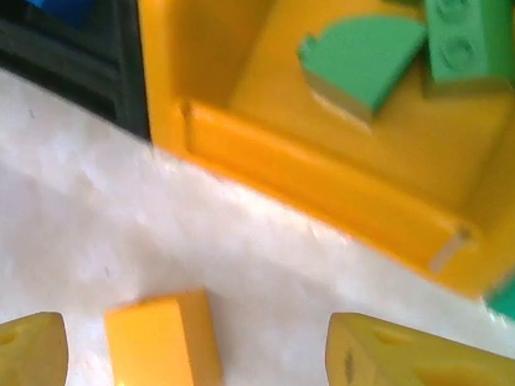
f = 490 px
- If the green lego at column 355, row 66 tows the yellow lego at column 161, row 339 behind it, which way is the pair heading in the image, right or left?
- Right.
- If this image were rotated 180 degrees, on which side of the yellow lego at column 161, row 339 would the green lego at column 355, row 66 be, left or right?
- Left.
